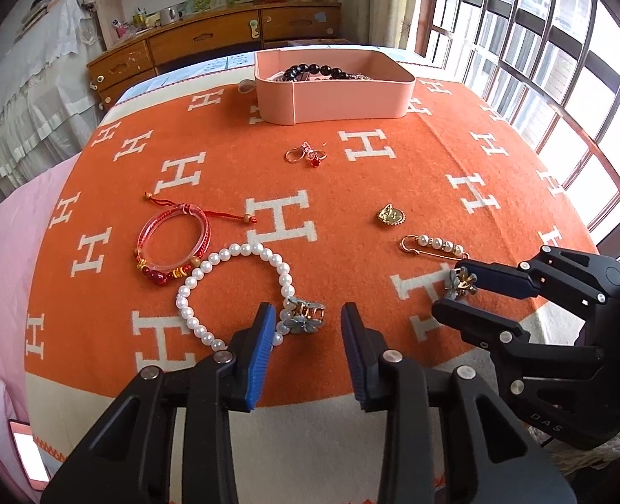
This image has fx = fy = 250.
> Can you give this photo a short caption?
Robot grippers work among jewellery and small accessories laid out on an orange cloth with a pale H pattern.
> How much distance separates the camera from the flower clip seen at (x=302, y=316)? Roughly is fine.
13 centimetres
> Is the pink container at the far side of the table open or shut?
It's open.
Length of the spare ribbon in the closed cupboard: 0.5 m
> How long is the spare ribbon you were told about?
0.5 m
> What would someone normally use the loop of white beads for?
Wearing as jewellery
